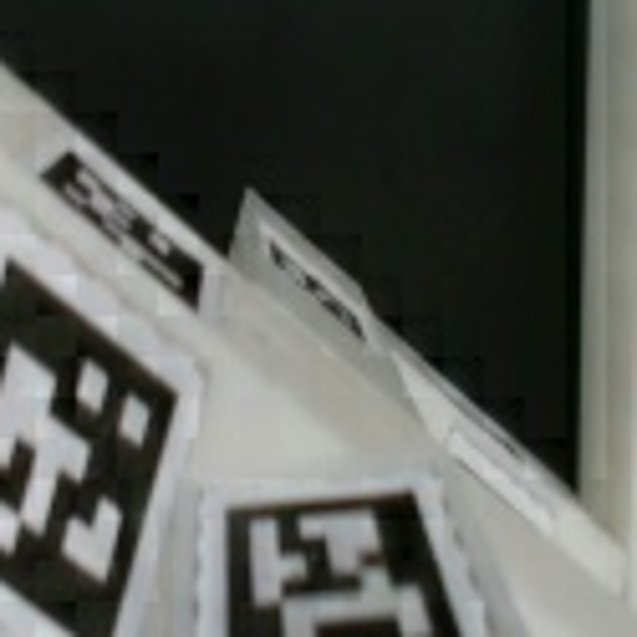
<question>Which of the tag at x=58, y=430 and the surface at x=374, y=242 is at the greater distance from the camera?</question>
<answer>the surface at x=374, y=242</answer>
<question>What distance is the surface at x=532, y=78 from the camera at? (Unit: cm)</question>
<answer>19.0 cm</answer>
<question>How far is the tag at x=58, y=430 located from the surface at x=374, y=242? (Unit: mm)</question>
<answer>99 mm</answer>
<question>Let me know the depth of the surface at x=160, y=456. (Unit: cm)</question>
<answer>10.8 cm</answer>
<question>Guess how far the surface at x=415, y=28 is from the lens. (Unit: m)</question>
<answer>0.187 m</answer>
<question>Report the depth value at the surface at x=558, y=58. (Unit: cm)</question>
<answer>19.0 cm</answer>
